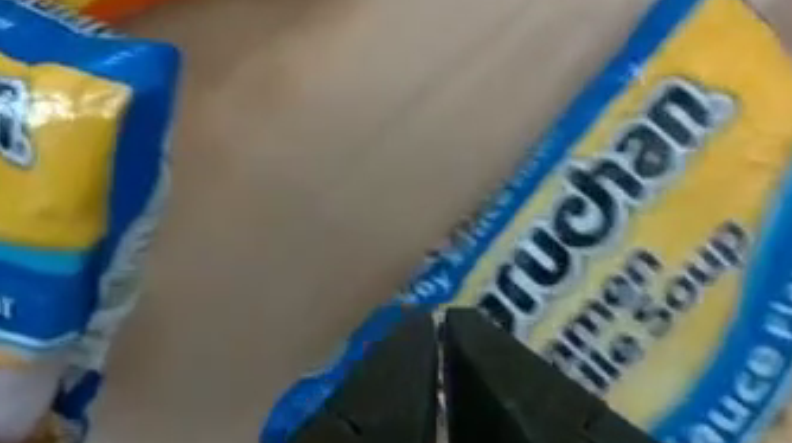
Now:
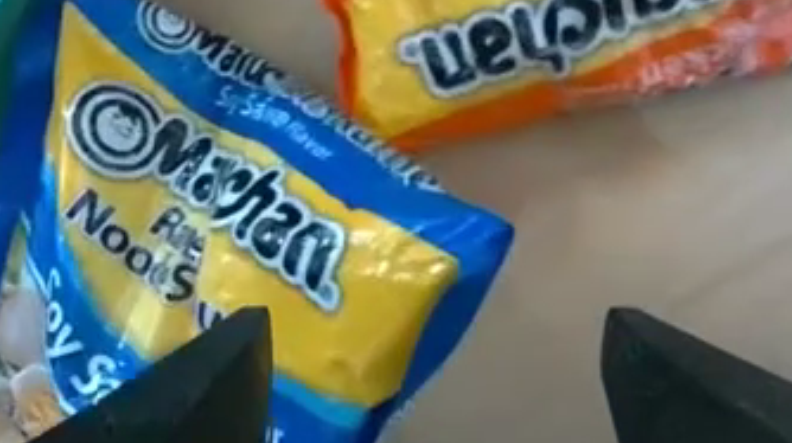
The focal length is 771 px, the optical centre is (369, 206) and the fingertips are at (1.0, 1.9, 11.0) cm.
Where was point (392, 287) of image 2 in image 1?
[78, 126]
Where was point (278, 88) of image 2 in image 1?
out of view
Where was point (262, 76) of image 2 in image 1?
out of view
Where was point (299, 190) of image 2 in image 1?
out of view
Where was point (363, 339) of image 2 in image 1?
[63, 183]
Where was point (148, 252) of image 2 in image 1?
out of view
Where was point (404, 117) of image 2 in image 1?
out of view
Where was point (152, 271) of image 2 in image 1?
out of view
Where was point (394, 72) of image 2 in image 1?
out of view
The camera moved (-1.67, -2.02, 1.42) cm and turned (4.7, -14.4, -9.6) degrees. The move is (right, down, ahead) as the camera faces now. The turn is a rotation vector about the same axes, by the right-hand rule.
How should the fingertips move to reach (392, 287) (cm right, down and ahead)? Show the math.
Same point in image 1: (78, 126)
Lens distortion: small
Without the rotation = (78, 126) rotated by (-4.7, 14.4, 9.6) degrees = (295, 164)
Shift in y = 164 - 287 = -123 px
Pixels from centre = 164 - 206 = -42 px
Depth = (focal length * move down - pixels from centre * move ahead) / shift = (771 * (-2.02) - (-42) * 1.42) / (-123) = (-1557.42 - (-59.64)) / (-123) = -1497.78 / (-123) = 12.2 cm
Right of the camera = (x - centre x) * depth / focal length = (392 - 369) * 12.2 / 771 = 0.4 cm
Down from the camera = (y - centre y) * depth / focal length = (287 - 206) * 12.2 / 771 = 1.3 cm
From the fingertips = (right, down, depth) - fingertips = (0.4, 1.3, 12.2) - (1.0, 1.9, 11.0) = (-0.6, -0.6, 1.2) cm
Between the fingers? maybe
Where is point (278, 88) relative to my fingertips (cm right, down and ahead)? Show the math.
Same point in image 1: out of view, so can't triangulate
Depth: about 16.8 cm
Right of the camera = (x - centre x) * depth / focal length = (278 - 369) * 16.8 / 771 = -2.0 cm
Down from the camera = (y - centre y) * depth / focal length = (88 - 206) * 16.8 / 771 = -2.6 cm
From the fingertips = (right, down, depth) - fingertips = (-2.0, -2.6, 16.8) - (1.0, 1.9, 11.0) = (-3.0, -4.5, 5.8) cm
Between the fingers? no
